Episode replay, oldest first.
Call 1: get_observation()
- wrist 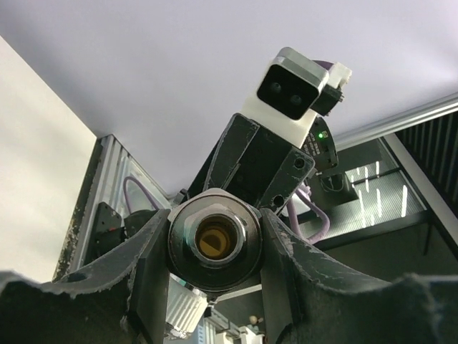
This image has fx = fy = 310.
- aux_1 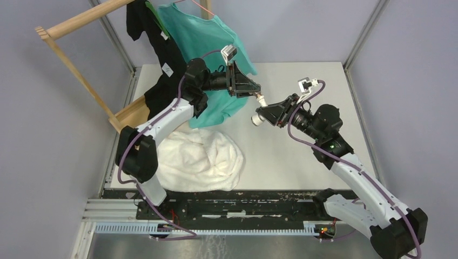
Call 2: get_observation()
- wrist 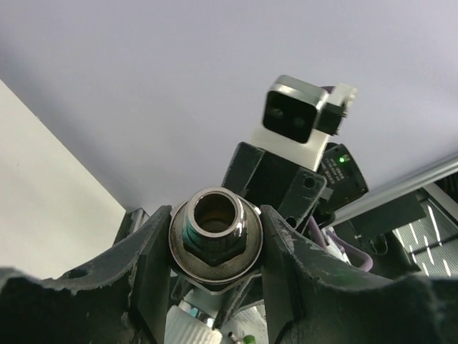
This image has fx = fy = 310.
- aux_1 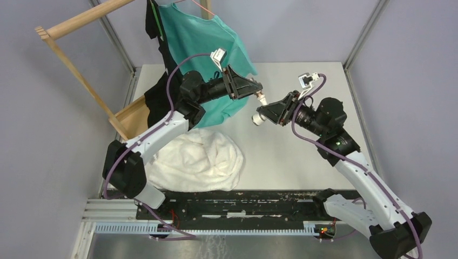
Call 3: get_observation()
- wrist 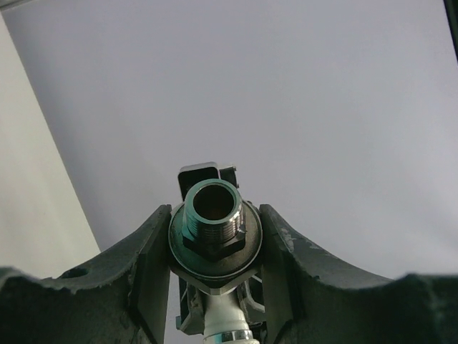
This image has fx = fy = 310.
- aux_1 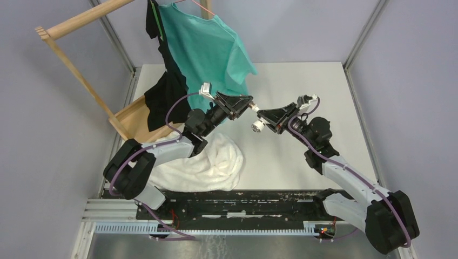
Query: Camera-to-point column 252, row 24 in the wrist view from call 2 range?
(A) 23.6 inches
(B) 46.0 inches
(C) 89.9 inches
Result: (A)
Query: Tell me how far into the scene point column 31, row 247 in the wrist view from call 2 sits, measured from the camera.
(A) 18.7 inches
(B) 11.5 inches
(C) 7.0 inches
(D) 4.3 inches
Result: (A)
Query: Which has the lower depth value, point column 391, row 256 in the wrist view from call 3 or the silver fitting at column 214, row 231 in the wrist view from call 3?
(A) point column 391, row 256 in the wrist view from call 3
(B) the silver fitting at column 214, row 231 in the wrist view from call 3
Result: (B)
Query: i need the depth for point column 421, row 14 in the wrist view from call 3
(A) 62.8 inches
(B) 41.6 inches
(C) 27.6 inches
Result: (C)
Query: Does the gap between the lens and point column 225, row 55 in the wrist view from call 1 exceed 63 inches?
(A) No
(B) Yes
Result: (A)
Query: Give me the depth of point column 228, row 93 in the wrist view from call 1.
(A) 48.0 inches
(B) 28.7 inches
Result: (B)
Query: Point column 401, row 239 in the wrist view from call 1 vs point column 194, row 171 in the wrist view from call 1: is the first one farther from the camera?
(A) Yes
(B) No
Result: (A)
